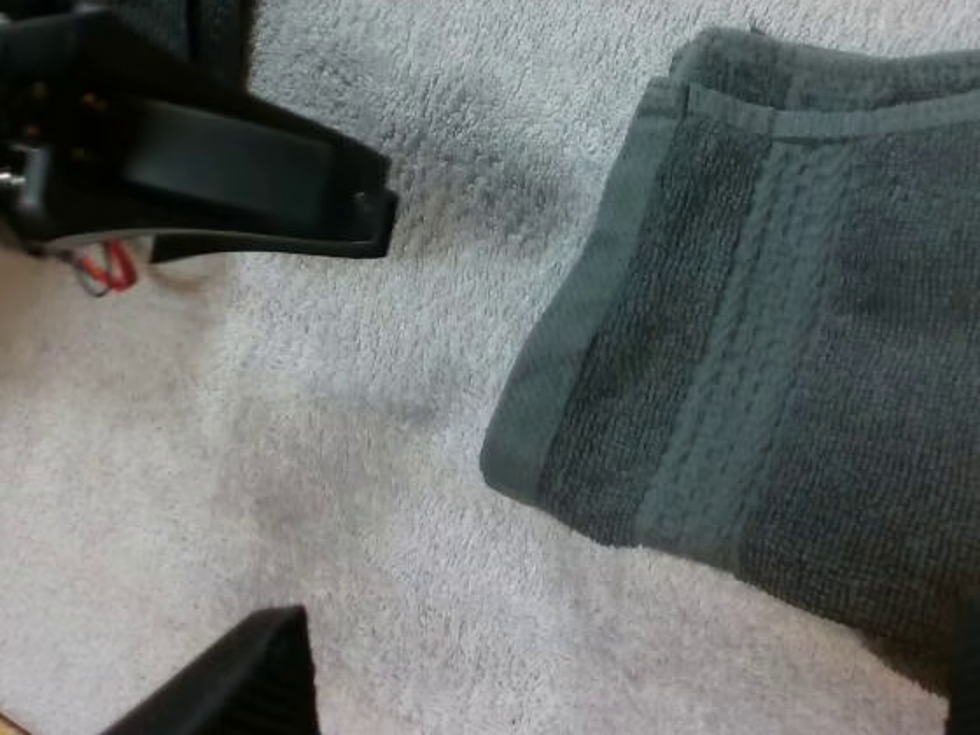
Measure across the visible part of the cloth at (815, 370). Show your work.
Actual size ≈ 14.9 cm
Endpoints: (743, 577), (924, 59)
Apparent size = √((924 - 743)² + (577 - 59)²) = 549 px
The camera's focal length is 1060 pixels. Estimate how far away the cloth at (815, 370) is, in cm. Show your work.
Distance from the camera = focal length · actual size / apparent size = 1060 · 14.9 / 549 = 28.8 cm
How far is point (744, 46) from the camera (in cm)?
31.7
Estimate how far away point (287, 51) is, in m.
0.400
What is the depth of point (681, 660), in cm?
30.5
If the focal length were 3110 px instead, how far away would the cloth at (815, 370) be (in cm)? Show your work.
Distance from the camera = focal length · actual size / apparent size = 3110 · 14.9 / 549 = 84.4 cm
